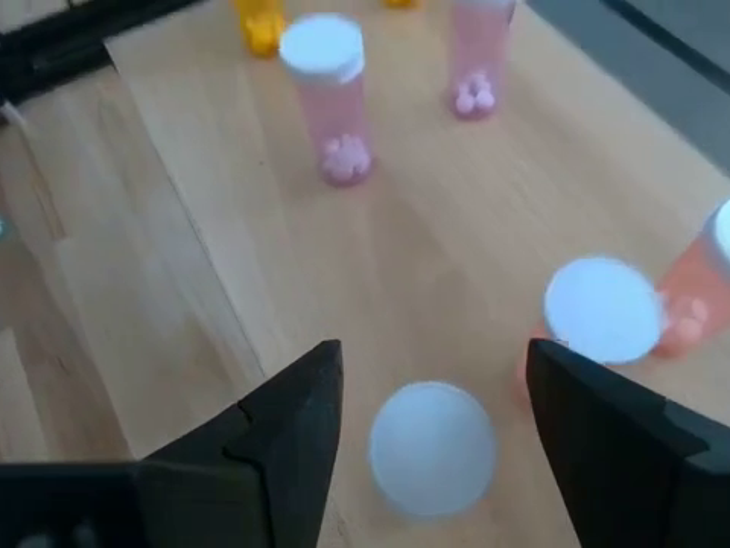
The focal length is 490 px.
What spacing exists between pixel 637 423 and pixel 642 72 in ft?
5.969

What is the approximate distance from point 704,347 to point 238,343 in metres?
0.270

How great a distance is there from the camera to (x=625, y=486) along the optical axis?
0.067m

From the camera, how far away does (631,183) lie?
0.193 meters

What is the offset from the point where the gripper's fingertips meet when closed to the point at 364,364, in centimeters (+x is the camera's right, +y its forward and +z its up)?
(-1.7, 6.3, -1.3)

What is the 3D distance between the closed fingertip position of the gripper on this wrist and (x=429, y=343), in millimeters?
65

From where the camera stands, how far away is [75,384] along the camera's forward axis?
33.7cm

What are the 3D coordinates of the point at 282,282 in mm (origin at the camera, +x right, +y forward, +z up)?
(-31, 189, -3)

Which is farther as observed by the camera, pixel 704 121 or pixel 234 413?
pixel 704 121

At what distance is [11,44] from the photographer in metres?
0.470

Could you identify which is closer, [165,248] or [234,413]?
[234,413]

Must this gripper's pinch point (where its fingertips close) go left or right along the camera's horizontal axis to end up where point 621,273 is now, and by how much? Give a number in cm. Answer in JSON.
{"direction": "right", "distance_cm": 4.2}

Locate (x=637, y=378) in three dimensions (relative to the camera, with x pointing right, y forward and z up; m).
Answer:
(0.092, 0.159, -0.035)

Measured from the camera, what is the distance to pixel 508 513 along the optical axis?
0.146m

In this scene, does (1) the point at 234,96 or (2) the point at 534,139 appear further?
(1) the point at 234,96

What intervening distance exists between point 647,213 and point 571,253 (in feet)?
0.120

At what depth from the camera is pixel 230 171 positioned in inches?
8.49

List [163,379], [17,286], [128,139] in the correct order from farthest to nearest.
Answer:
[128,139]
[17,286]
[163,379]

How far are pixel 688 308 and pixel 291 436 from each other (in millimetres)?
130

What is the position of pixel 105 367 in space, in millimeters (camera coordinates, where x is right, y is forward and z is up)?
(-174, 340, -63)

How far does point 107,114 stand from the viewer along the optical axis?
17.66 inches

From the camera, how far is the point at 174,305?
14.04 inches

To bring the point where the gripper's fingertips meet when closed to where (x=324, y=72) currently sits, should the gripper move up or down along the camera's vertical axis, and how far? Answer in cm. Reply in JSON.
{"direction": "up", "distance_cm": 8.0}

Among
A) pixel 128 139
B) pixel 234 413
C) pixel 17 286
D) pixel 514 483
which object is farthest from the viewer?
pixel 128 139

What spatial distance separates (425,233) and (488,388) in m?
0.064

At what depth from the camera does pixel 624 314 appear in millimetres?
106

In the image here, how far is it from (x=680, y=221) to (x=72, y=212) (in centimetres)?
41.9
